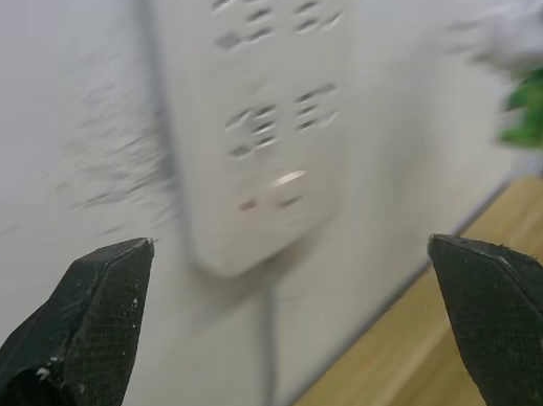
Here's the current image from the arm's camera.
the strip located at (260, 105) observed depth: 7 in
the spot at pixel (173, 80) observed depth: 5 in
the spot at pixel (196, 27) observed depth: 5 in
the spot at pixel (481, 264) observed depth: 3 in
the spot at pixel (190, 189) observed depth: 6 in
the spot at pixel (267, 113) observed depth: 7 in
